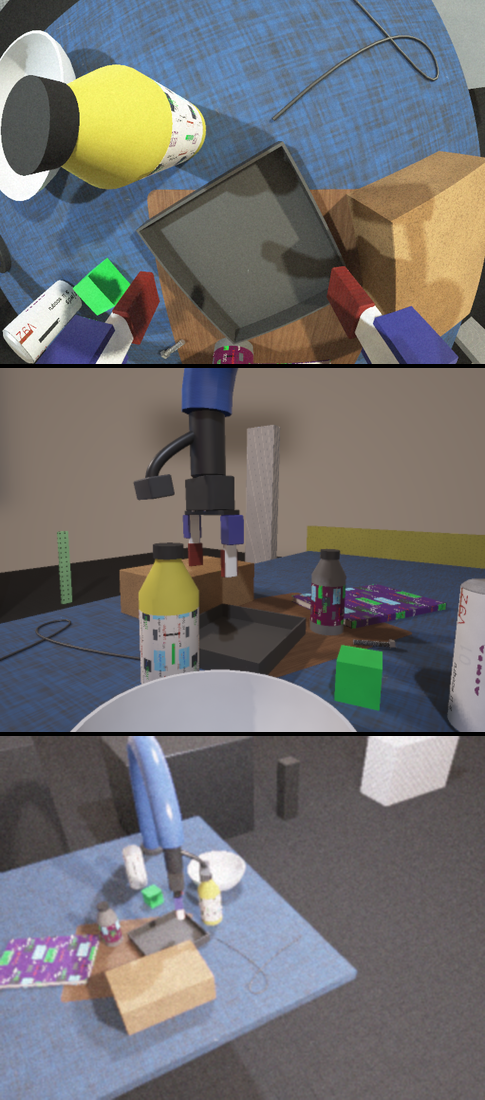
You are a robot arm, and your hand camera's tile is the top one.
What's the depth of the can at (x=42, y=321) in this frame?
A: 12.5 in
B: 6.2 in
B
How far away from the viewer does the box at (x=423, y=237) sit?
A: 5.1 in
B: 9.1 in
A
I'm trying to figure out if the cube at (x=102, y=287) or the bottle at (x=105, y=127) is closer to the camera. Which?
A: the cube
B: the bottle
B
Camera-to-tray at (x=248, y=247) range?
A: 14.4 in
B: 8.4 in
B
